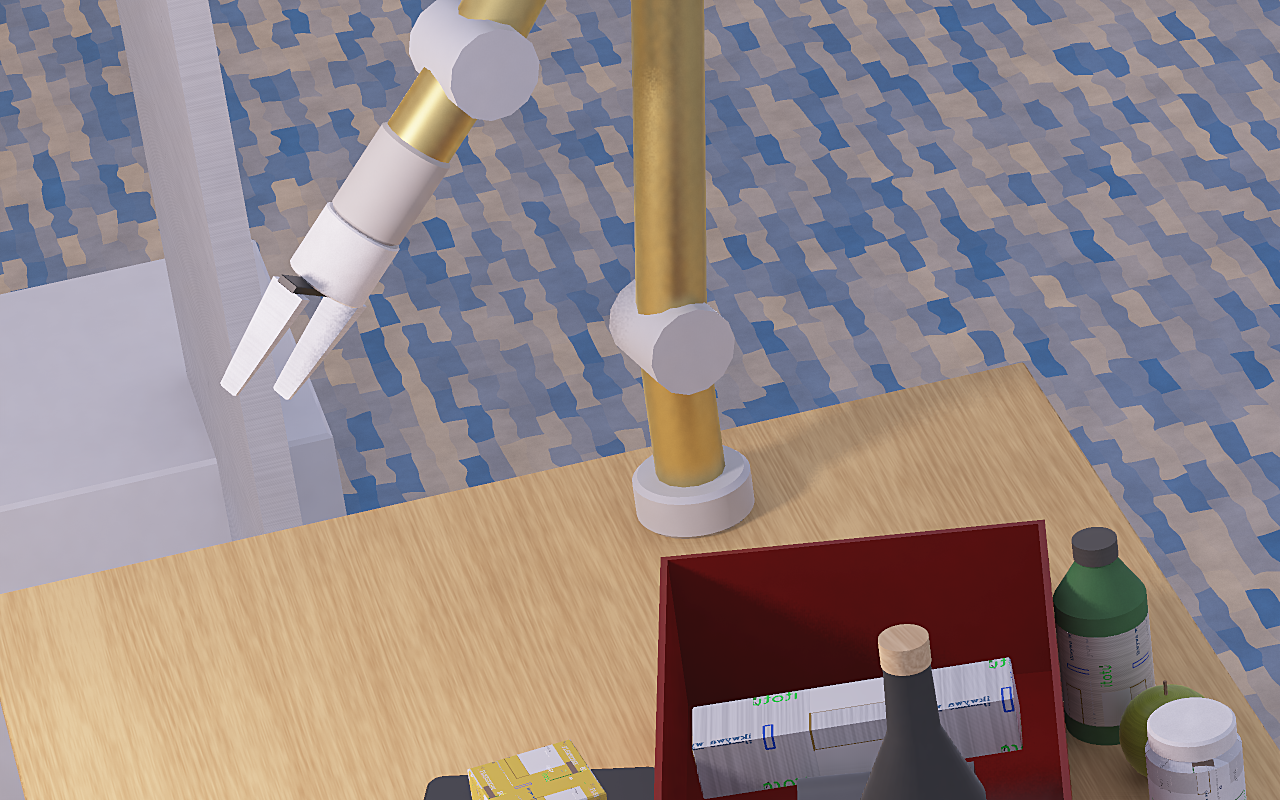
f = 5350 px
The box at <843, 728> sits 3.4 m from the camera.
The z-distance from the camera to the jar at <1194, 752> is 3.4 m.
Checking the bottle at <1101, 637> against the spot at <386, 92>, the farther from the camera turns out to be the spot at <386, 92>.
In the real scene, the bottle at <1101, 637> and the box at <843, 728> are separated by 0.2 m, point to point.
